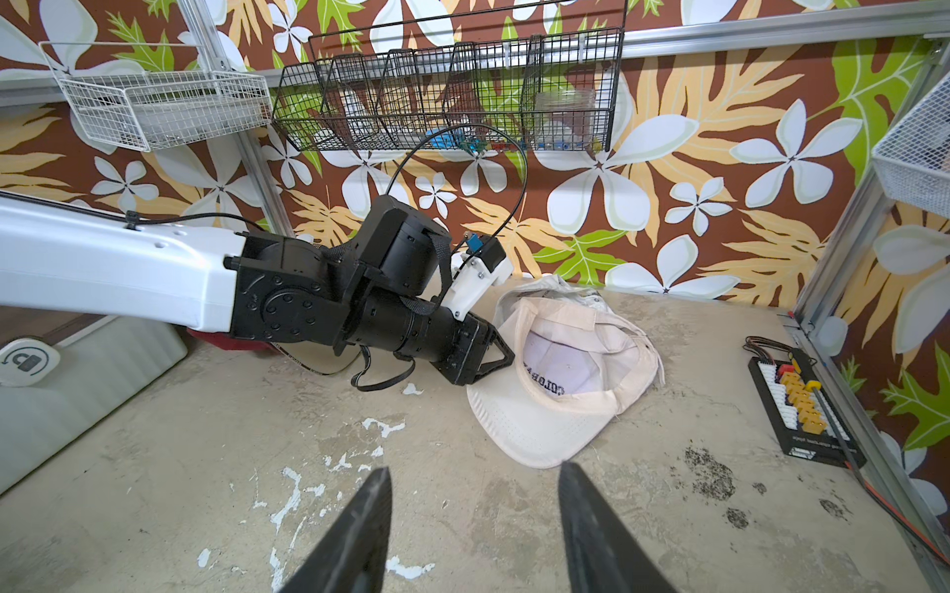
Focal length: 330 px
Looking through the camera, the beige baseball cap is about 48.3cm away.
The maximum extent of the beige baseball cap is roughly 26.3cm.
